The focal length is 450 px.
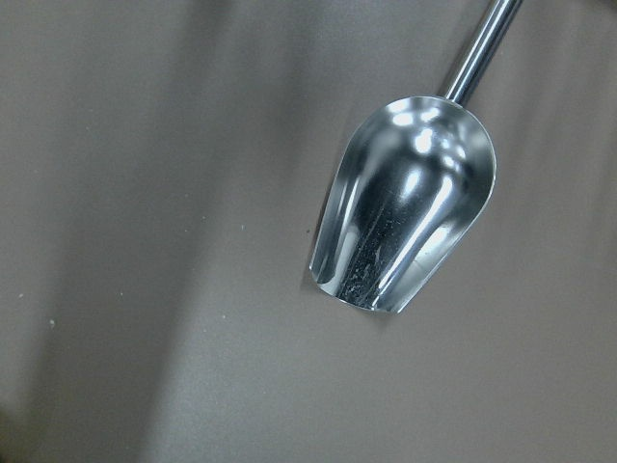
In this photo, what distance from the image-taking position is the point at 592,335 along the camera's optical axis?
0.339 meters

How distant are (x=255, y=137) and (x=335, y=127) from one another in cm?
5.6

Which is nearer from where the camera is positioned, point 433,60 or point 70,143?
point 70,143

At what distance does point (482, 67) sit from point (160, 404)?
307 mm

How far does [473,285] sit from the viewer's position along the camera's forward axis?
12.87 inches

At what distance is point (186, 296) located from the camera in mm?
307

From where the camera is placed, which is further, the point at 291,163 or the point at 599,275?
the point at 599,275

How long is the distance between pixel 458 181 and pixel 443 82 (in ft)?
0.267

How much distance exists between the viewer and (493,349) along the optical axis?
1.087ft

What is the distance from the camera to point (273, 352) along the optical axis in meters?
0.315

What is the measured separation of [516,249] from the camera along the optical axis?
32.9 cm

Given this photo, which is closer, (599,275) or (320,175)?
(320,175)

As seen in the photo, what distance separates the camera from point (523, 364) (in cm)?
33.4

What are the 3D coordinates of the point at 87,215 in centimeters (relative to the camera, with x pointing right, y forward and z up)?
(-14.9, 29.8, 1.0)

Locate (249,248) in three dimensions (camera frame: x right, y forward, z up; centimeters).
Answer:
(-4.2, 31.0, -1.3)

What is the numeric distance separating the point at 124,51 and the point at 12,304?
18.4 cm

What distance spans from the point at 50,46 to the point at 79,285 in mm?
159

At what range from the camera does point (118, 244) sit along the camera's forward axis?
0.301m

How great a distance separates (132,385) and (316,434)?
0.134m

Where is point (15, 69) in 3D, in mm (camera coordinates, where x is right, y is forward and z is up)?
(-191, 289, 104)

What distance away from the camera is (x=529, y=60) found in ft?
1.064
